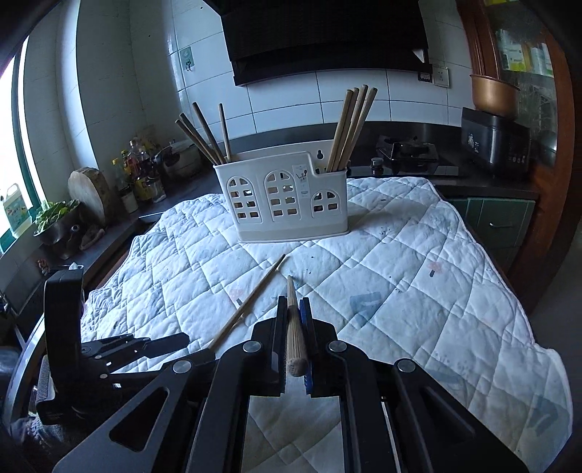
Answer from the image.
The depth at the white utensil holder at pixel x=287, y=203 is 13.0 inches.
The white utensil holder at pixel x=287, y=203 and the stove at pixel x=407, y=151 sit about 24.6 inches from each other.
The depth at the stove at pixel x=407, y=151 is 26.8 inches.
Measured point to point, the spot at pixel x=326, y=236 and the spot at pixel x=423, y=171 are 19.6 inches apart.
The distance between the lens and the spot at pixel x=326, y=236 is 14.2 inches.
Measured from the camera, the spot at pixel x=395, y=414 is 2.0 inches away.
